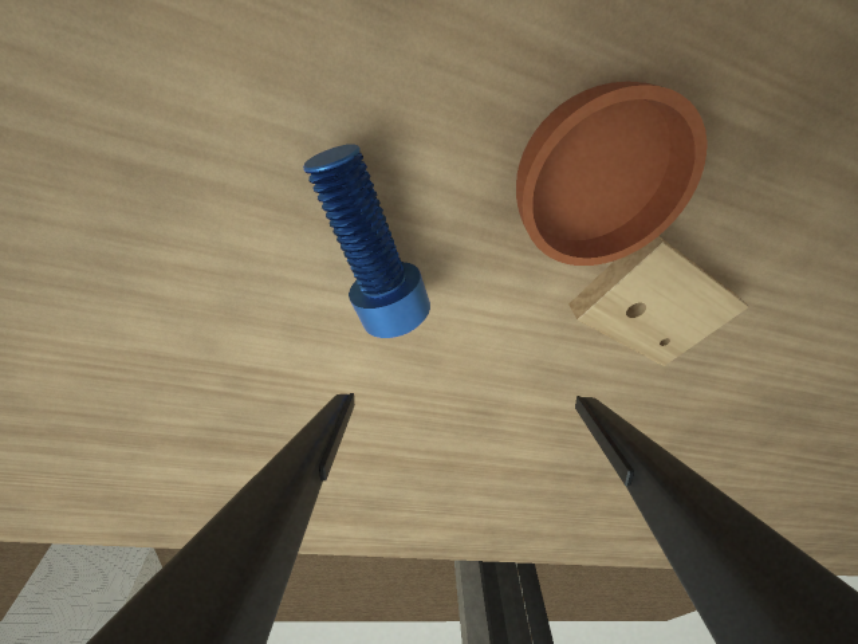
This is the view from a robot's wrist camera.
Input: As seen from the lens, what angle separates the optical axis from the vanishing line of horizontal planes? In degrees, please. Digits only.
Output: 49
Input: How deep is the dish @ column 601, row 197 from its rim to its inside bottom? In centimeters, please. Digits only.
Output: 1.3
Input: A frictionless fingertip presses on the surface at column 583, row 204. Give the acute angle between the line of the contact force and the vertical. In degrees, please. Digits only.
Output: 0
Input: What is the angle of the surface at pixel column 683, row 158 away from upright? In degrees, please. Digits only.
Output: 3
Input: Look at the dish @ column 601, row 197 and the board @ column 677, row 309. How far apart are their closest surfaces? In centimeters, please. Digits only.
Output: 0.9
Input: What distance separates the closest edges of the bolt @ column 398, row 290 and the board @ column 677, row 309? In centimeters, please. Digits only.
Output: 7.2
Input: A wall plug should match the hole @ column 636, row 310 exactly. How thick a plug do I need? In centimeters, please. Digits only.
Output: 0.9
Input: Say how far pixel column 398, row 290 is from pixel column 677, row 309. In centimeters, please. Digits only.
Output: 13.3
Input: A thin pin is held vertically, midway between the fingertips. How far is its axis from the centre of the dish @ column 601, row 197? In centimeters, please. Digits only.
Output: 7.3
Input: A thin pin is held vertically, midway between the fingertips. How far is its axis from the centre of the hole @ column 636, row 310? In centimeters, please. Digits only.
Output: 9.0
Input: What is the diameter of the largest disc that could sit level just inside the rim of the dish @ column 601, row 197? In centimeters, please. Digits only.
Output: 5.5
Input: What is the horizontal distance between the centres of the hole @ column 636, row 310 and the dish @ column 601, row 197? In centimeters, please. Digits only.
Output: 6.9
